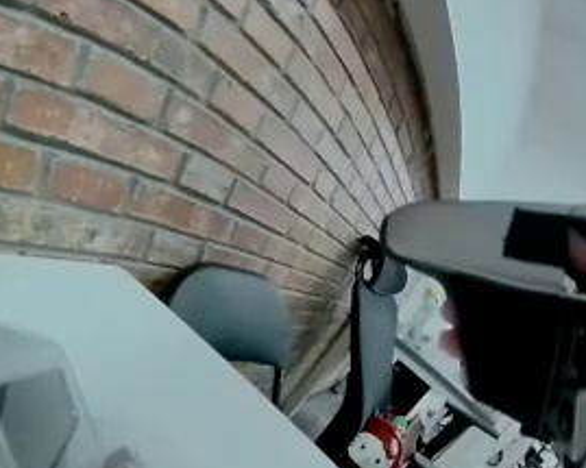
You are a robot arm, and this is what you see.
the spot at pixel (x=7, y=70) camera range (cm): 22.9
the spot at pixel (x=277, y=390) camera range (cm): 75.8
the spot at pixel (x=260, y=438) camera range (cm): 22.9
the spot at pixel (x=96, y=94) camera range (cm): 31.5
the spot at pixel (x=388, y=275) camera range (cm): 113.1
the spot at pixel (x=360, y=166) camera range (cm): 93.0
